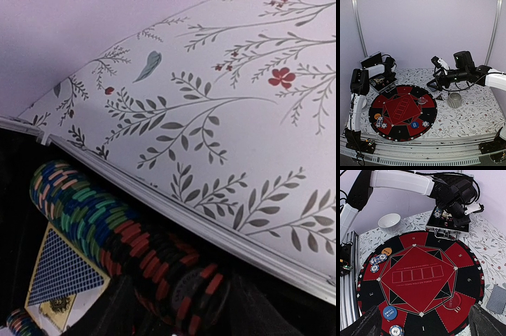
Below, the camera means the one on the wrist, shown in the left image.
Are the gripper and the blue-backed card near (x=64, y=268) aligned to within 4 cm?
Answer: no
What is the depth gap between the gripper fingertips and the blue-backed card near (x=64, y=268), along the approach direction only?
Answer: 2.8 cm
